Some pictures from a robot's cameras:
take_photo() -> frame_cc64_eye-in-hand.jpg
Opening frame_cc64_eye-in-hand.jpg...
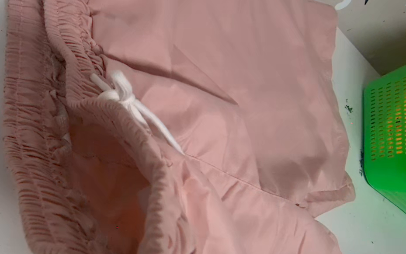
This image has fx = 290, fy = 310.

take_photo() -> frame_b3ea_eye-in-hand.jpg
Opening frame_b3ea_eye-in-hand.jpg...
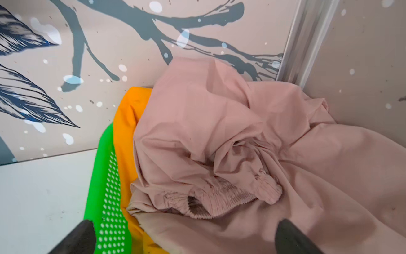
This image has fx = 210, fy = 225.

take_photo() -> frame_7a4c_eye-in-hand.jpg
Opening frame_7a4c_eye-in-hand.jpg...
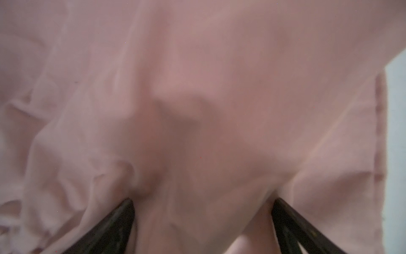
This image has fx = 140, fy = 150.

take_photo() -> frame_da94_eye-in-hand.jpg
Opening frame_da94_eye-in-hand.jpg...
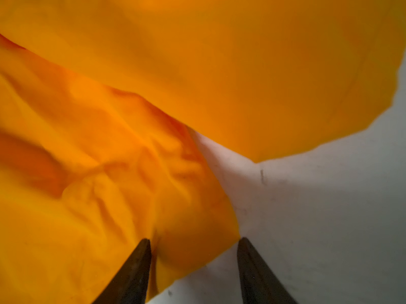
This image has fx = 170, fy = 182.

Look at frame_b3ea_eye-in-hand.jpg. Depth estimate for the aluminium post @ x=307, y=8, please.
Approx. 0.330 m
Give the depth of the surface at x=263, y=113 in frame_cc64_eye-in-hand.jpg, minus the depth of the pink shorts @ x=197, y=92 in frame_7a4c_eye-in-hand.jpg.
0.306 m
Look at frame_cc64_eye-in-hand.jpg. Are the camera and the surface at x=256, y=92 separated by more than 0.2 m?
Yes
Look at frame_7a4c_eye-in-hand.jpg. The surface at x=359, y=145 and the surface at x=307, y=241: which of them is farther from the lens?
The surface at x=359, y=145
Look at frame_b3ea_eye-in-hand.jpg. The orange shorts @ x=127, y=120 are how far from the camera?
Approx. 0.324 m
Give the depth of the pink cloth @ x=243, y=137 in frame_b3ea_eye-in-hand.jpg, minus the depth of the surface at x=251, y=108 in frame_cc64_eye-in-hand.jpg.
-0.069 m
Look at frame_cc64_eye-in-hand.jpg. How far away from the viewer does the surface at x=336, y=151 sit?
Approx. 0.521 m
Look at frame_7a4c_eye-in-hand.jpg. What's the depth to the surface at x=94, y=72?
Approx. 0.103 m
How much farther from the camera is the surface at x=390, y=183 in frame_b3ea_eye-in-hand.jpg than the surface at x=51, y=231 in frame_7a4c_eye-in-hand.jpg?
0.164 m
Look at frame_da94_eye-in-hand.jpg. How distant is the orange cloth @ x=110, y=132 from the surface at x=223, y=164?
Approx. 0.072 m
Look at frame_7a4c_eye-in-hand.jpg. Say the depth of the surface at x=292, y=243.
Approx. 0.080 m
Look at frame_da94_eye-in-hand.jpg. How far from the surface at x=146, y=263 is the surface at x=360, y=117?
Approx. 0.131 m
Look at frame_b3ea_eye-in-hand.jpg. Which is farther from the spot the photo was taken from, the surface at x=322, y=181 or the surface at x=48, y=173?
The surface at x=48, y=173
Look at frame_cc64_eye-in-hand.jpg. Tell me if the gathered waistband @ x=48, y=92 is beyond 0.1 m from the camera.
Yes
